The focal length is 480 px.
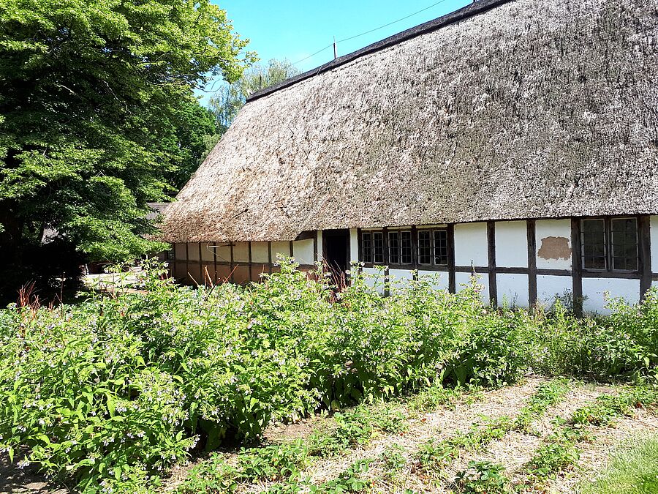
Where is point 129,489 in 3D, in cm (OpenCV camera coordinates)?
(-139, 168, 337)

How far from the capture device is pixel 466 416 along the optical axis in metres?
4.70

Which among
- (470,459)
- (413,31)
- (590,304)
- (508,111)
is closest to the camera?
(470,459)

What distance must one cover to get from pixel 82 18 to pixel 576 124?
31.7 ft

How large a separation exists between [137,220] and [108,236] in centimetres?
211

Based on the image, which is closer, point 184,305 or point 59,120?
point 184,305

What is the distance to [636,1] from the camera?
9250 millimetres

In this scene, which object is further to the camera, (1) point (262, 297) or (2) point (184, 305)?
(1) point (262, 297)

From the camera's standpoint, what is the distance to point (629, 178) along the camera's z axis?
7.49 metres

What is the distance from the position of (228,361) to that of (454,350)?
2737 mm

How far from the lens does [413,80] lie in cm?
1242

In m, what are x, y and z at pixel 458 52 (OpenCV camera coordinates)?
(3.14, -4.73, 11.80)

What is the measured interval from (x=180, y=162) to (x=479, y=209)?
1170 inches

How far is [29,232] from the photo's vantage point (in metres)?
15.6

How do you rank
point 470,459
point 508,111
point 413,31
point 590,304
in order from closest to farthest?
point 470,459, point 590,304, point 508,111, point 413,31

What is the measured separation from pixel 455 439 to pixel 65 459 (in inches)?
120

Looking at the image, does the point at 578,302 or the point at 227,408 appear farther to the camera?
the point at 578,302

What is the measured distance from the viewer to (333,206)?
454 inches

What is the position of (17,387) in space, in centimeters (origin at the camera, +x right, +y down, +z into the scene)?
(-235, 106, 365)

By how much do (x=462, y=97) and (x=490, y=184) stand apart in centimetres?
287

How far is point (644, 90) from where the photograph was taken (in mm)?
8102

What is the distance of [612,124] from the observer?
8.12 m

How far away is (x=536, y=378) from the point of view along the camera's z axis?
5.77 meters
